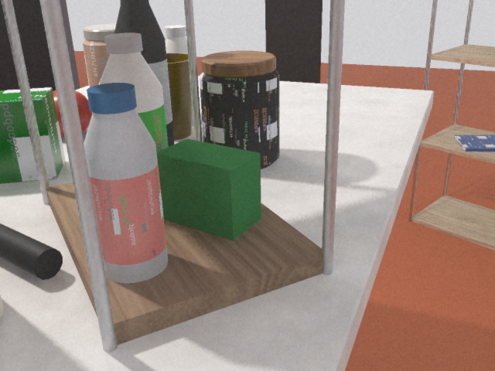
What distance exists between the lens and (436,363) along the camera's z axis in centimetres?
134.1

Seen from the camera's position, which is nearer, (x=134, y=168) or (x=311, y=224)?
(x=134, y=168)

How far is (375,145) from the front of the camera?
2.146ft

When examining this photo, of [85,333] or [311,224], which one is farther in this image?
[311,224]

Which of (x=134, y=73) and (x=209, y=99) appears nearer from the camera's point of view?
(x=134, y=73)

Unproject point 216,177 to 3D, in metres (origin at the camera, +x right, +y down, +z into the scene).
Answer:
(-0.024, -0.006, 0.398)

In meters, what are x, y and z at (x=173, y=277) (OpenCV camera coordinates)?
(-0.053, 0.065, 0.370)

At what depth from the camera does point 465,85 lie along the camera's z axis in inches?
158.15

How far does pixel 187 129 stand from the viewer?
70.1 centimetres

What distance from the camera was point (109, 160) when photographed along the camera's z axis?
0.327 metres

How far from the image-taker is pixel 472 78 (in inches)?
166.21

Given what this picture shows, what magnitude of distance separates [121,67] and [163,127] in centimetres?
6.4

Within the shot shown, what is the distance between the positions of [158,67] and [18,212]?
8.66 inches

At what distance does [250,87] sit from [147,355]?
31.1 cm

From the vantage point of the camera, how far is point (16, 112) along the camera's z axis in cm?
54.8

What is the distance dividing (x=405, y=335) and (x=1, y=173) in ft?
3.949

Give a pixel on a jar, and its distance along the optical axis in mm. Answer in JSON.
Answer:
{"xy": [241, 102], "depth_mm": 549}

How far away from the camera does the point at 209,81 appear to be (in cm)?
55.3
